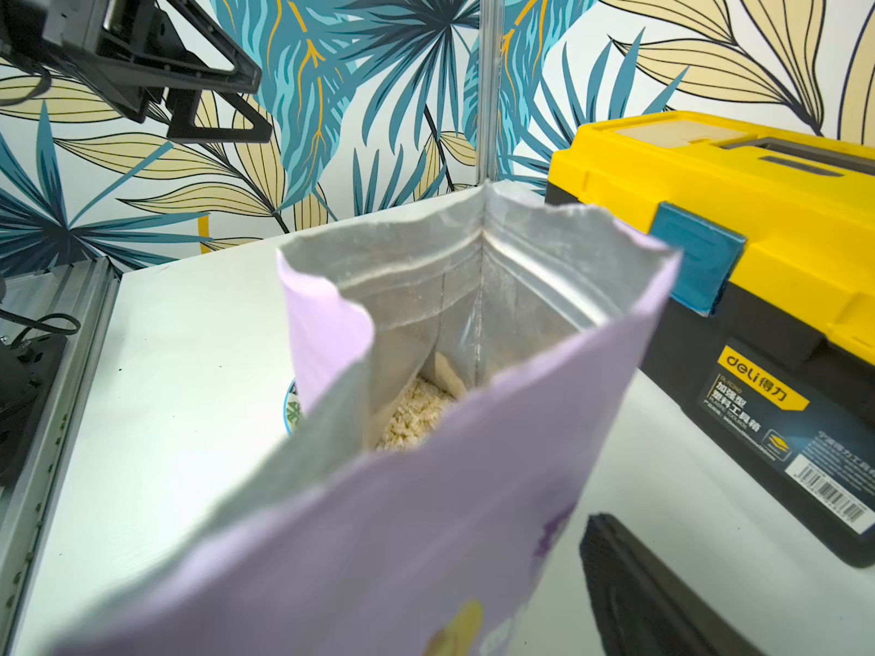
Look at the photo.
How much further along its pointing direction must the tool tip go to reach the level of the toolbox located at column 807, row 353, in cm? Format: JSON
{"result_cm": 12.0}

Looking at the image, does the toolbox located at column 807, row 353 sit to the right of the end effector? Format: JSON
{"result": true}

